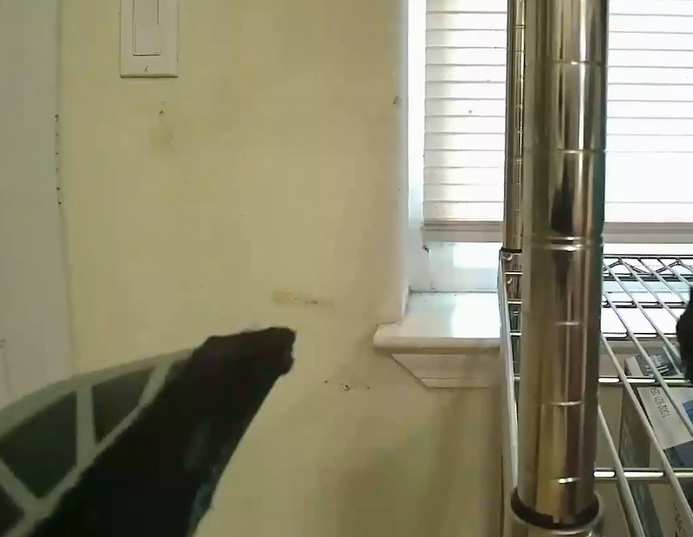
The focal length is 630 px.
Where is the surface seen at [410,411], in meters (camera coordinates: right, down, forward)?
(0.069, 0.167, 0.743)

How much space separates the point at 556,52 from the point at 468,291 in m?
0.62

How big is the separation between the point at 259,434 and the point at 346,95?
0.41 metres

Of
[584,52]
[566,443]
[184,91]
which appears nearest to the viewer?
[584,52]

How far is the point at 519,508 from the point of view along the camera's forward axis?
7.59 inches

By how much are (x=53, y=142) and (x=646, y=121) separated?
72.9 cm

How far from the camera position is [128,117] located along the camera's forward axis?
74.5 cm

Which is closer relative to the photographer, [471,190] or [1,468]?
[1,468]

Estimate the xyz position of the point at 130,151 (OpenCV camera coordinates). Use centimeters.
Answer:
(-25.3, -13.1, 75.3)

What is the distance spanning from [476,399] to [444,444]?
0.223 feet

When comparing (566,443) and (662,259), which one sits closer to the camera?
(566,443)

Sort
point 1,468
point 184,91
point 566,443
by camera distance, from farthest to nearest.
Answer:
point 184,91 > point 566,443 > point 1,468

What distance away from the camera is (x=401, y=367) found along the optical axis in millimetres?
735

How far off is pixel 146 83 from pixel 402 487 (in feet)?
1.82

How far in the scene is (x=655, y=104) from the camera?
681 mm

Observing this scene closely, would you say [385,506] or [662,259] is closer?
[662,259]

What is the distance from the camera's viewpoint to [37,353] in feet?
2.86

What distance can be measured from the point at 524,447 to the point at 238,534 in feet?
2.39

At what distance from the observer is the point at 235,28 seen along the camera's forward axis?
0.69 metres

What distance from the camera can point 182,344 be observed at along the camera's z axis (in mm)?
789

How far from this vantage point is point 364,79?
0.68m

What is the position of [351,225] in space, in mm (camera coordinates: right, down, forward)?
(2, -46, 712)

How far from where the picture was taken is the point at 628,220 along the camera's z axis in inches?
28.54
